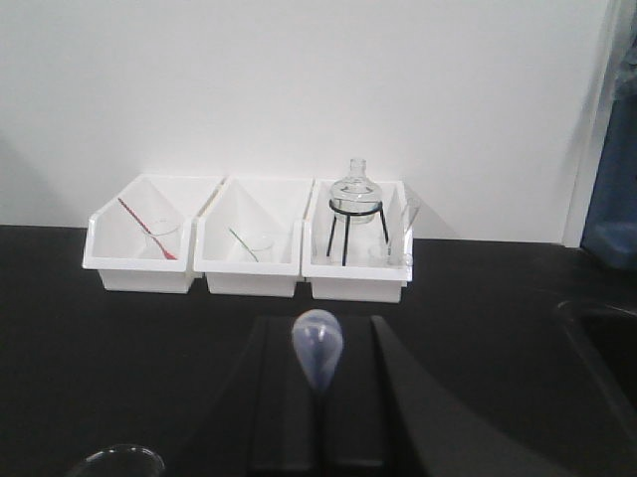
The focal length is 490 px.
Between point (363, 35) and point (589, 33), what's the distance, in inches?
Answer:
Approximately 13.0 inches.
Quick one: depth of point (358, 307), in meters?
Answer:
0.699 meters from the camera.
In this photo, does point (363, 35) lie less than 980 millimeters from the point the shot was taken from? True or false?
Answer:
true
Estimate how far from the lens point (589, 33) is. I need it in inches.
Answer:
28.6 inches.
